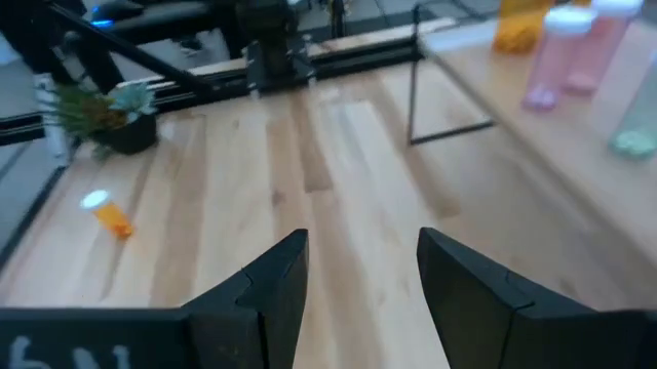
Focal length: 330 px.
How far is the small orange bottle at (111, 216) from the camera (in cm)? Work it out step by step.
Physical size ≈ 6.5 cm
Edge pixels: (89, 193), (129, 234)
Size in the image = sqrt((129 - 89)^2 + (234 - 193)^2) = 57 px
Distance from the camera = focal length * physical size / size in the image = 330 * 6.5 / 57 = 37.6 cm
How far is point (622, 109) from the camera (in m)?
0.230
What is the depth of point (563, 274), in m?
0.302
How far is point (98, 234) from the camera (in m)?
0.408
